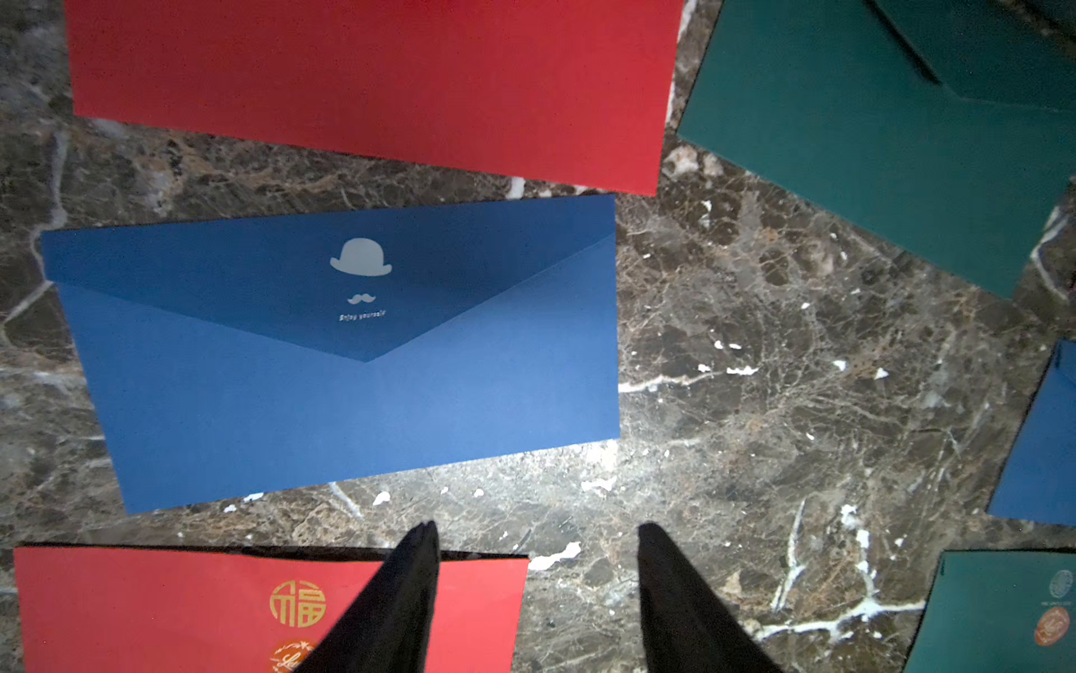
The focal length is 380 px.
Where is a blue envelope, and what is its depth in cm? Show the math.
Position in the image: (349, 362)
Opposite edges: (327, 213), (345, 478)
Span in pixels = sqrt((345 - 327)^2 + (478 - 213)^2) = 266 px
Actual span ≈ 11.0 cm
Depth = focal length * actual span / span in pixels = 380 * 11.0 / 266 = 15.7 cm
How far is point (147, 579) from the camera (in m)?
0.169
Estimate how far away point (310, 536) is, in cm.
17.7
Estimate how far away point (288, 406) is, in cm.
16.3
